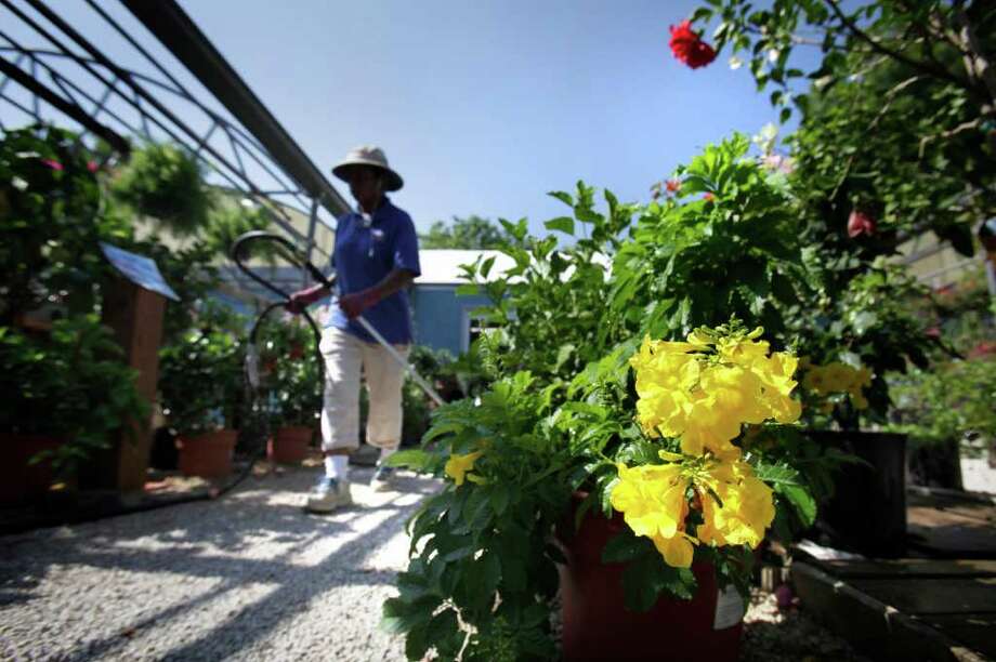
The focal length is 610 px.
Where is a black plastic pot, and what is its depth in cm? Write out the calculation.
Position in the image: (867, 493)
Edge pixels: (864, 433), (870, 555)
Apparent span = √((870 - 864)² + (555 - 433)²) = 122 px
True span ≈ 38.0 cm
Depth = focal length × true span / apparent span = 610 × 38.0 / 122 = 190.0 cm
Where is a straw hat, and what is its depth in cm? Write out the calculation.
Position in the image: (369, 160)
Edge pixels: (342, 159), (401, 176)
Apparent span = √((401 - 342)² + (176 - 159)²) = 61 px
True span ≈ 29.1 cm
Depth = focal length × true span / apparent span = 610 × 29.1 / 61 = 291.0 cm
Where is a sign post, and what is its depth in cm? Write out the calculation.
Position in the image: (141, 355)
Edge pixels: (126, 491), (139, 255)
Apparent span = √((139 - 126)² + (491 - 255)²) = 236 px
True span ≈ 109.4 cm
Depth = focal length × true span / apparent span = 610 × 109.4 / 236 = 282.8 cm
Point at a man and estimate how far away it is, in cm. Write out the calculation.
Position in the image: (381, 305)
Edge pixels: (349, 503), (378, 149)
Apparent span = √((378 - 349)² + (503 - 149)²) = 355 px
True span ≈ 166.4 cm
Depth = focal length × true span / apparent span = 610 × 166.4 / 355 = 285.9 cm
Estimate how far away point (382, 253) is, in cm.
283.0
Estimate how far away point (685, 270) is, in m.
1.305
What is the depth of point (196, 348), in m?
3.500
